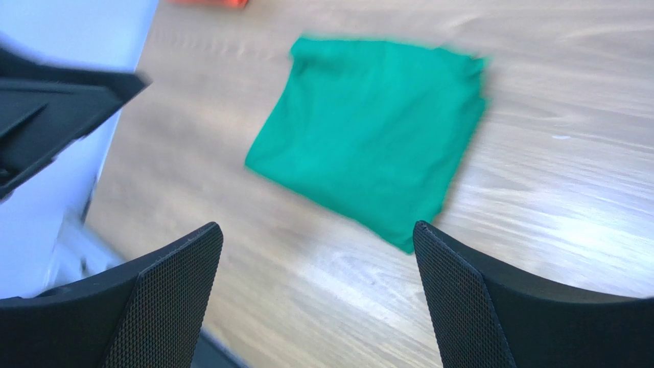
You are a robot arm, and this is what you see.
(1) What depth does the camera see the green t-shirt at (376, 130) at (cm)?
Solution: It's 34.3 cm away.
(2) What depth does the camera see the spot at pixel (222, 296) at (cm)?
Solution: It's 45.9 cm away.
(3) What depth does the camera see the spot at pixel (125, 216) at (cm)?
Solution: It's 57.8 cm away.
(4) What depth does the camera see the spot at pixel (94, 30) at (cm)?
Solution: It's 58.3 cm away.
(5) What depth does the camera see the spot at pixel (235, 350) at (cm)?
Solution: It's 43.8 cm away.
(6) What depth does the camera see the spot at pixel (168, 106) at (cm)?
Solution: It's 56.0 cm away.
